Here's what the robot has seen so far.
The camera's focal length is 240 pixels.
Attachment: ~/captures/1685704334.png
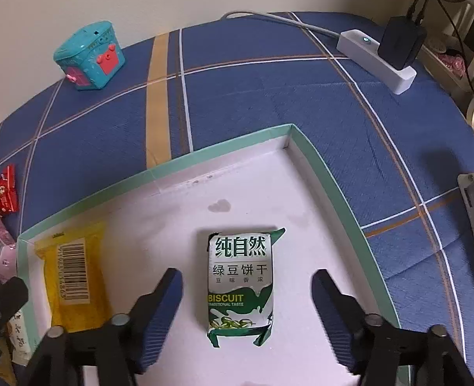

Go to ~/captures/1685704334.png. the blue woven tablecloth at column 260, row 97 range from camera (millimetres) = 239
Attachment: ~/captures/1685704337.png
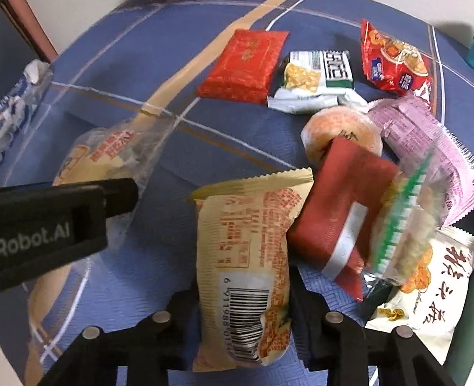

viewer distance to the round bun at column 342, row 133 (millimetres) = 125
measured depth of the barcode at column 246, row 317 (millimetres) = 81
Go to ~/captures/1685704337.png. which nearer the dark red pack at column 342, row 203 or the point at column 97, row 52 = dark red pack at column 342, row 203
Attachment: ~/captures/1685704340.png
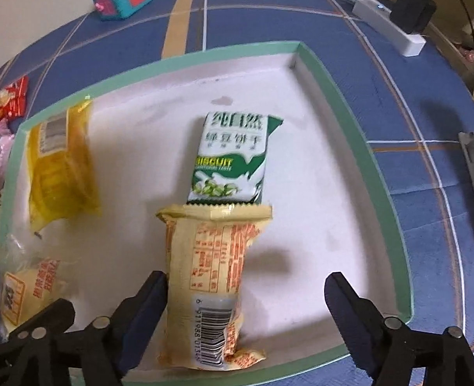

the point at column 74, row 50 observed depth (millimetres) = 245
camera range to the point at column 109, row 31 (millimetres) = 252
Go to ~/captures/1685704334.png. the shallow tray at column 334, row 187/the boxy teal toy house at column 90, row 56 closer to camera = shallow tray
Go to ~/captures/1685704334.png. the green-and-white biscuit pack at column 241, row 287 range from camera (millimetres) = 138
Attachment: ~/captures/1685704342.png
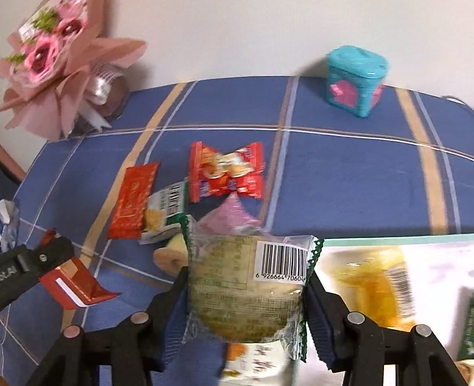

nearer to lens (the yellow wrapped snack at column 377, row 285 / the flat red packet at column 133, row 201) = yellow wrapped snack
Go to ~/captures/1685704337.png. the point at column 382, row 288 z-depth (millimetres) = 110
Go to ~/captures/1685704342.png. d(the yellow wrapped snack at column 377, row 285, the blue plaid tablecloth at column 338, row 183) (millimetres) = 133
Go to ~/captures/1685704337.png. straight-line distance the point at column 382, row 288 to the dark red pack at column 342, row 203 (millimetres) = 59
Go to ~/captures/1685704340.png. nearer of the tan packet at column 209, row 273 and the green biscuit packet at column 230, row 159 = tan packet
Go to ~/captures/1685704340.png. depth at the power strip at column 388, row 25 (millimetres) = 218
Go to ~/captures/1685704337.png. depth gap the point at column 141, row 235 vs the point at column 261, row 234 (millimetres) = 57
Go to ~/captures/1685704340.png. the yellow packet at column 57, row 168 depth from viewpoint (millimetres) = 125
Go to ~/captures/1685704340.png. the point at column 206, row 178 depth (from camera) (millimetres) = 134
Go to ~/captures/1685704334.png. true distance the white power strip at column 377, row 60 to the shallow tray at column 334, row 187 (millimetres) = 214
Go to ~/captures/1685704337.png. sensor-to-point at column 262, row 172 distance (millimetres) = 152
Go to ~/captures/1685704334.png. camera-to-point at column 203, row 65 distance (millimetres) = 273
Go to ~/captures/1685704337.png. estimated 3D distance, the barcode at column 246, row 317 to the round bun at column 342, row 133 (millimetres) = 108
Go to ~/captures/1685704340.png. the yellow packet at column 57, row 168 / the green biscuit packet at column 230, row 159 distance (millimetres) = 115
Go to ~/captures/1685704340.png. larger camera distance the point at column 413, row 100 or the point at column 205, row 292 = point at column 413, row 100
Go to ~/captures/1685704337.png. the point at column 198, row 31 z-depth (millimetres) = 243
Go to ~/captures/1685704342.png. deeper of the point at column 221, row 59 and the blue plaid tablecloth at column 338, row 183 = point at column 221, row 59
